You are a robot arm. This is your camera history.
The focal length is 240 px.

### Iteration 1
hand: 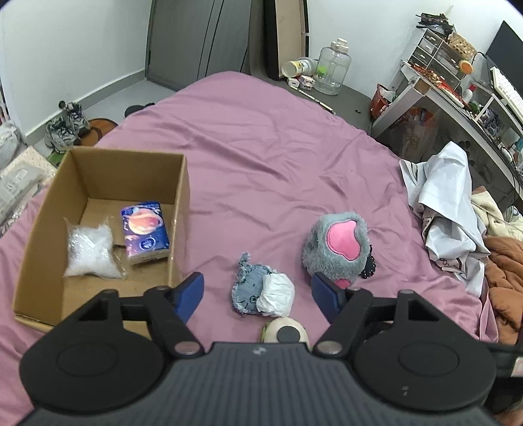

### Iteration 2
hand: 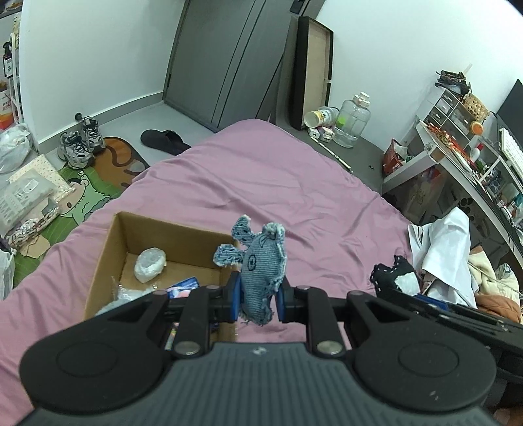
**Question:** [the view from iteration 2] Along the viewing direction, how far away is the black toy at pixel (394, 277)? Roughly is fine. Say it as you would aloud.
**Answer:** Seventeen centimetres.

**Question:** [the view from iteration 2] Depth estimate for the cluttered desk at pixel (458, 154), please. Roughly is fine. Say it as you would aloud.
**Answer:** Sixty-one centimetres.

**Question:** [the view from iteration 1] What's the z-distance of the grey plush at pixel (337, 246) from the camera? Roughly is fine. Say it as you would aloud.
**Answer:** Twenty-six centimetres.

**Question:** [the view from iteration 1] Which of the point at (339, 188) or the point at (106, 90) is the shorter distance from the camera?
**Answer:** The point at (339, 188).

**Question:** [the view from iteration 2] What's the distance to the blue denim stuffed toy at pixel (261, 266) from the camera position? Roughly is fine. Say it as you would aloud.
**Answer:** Twelve centimetres.

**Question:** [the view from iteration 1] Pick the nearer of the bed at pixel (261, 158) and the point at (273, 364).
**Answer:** The point at (273, 364).

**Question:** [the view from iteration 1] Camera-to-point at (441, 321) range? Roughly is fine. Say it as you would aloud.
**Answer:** Six centimetres.

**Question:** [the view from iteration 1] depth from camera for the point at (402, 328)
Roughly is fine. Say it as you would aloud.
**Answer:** Six centimetres.

